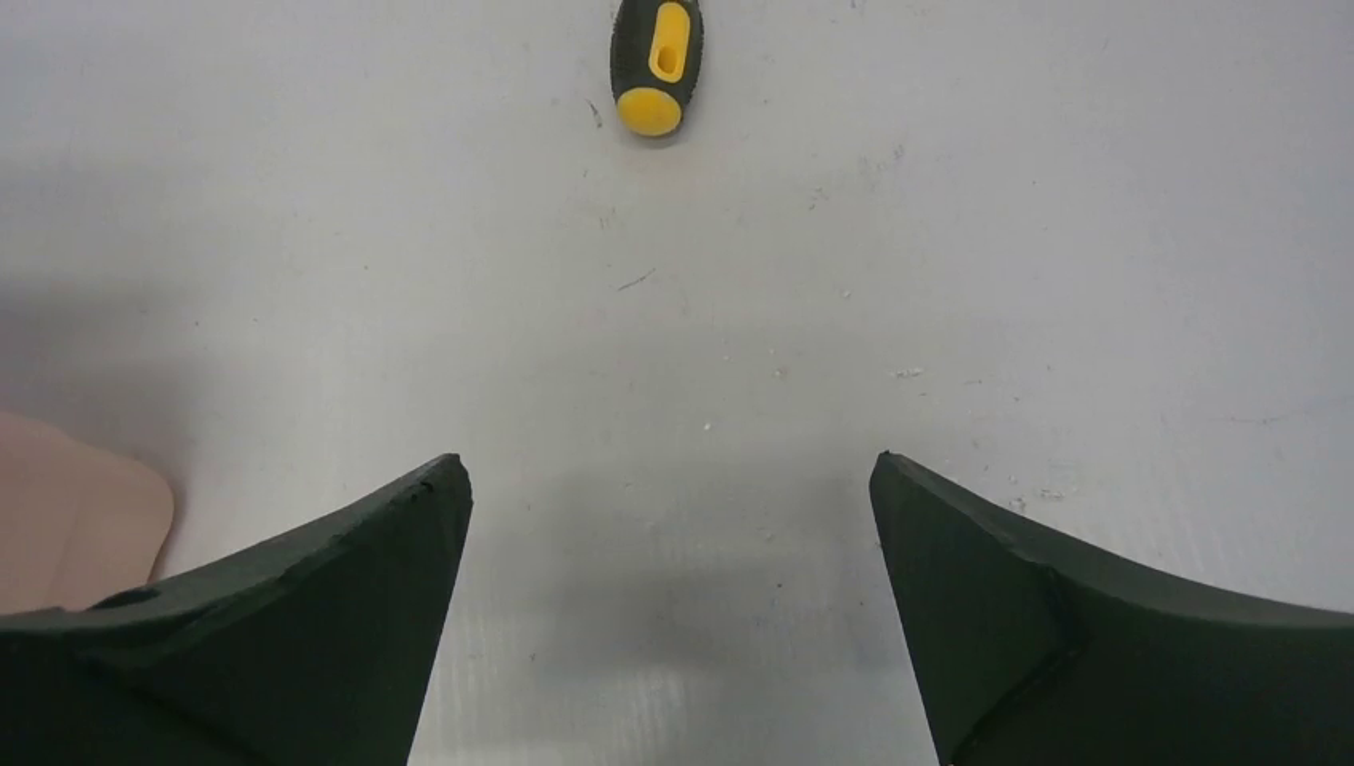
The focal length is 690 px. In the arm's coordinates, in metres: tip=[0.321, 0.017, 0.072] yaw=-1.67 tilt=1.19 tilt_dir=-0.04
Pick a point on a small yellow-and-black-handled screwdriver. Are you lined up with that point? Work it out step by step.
Small yellow-and-black-handled screwdriver: at (655, 35)
Spot straight below the gripper: (701, 506)
Offset right in the image: about -0.008 m
Offset up in the image: about 0.145 m
Image right, in the arm's axes = (cos(yaw), sin(yaw)) = (cos(-1.67), sin(-1.67)) = (-0.099, -0.995)
Image up, in the arm's axes = (-sin(yaw), cos(yaw)) = (0.995, -0.099)
Move = offset right * image right + offset up * image up = -0.008 * (-0.099, -0.995) + 0.145 * (0.995, -0.099) = (0.145, -0.006) m
Target = tip + move = (0.321, 0.017) + (0.145, -0.006) = (0.466, 0.011) m
Length of the move = sqrt(0.145^2 + (-0.006)^2) = 0.145 m
Lined up (within 0.02 m)? 0.145 >= 0.02, so no
